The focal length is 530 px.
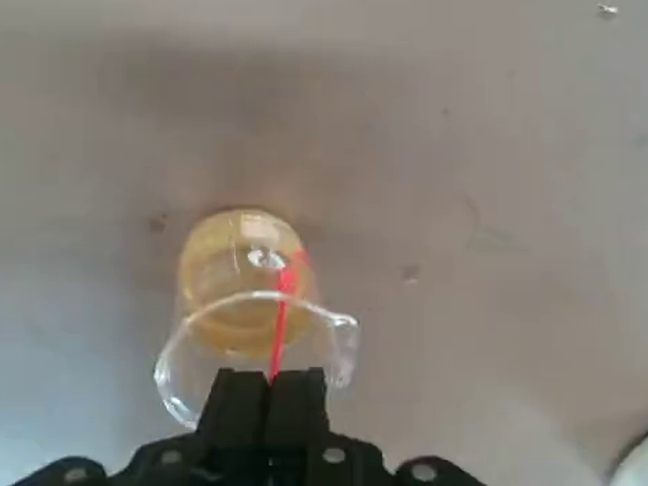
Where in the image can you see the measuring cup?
[252,307]

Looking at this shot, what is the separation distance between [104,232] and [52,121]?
2.43 inches

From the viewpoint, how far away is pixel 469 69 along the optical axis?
270mm

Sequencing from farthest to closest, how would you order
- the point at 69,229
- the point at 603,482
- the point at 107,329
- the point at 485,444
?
the point at 603,482, the point at 485,444, the point at 107,329, the point at 69,229

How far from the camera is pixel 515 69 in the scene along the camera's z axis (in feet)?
0.902

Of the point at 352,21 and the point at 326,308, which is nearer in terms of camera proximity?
the point at 352,21

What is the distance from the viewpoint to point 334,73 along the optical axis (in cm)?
25.9

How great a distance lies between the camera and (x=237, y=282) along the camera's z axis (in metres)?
0.219

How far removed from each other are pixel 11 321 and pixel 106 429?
96 mm

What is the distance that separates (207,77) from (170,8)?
0.034 meters

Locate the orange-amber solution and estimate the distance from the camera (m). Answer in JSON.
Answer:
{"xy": [239, 264], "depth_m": 0.227}

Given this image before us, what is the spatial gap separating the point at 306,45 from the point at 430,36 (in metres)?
0.062

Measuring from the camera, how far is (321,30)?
0.249 metres

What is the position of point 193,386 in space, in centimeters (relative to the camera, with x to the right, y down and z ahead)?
(-5.7, 6.3, 23.2)

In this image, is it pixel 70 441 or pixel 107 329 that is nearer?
pixel 107 329

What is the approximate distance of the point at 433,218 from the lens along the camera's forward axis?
30.7 centimetres

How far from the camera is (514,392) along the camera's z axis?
385 mm

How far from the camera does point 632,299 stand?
364 mm

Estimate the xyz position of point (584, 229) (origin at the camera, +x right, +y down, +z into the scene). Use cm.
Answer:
(15.9, -0.9, 33.0)
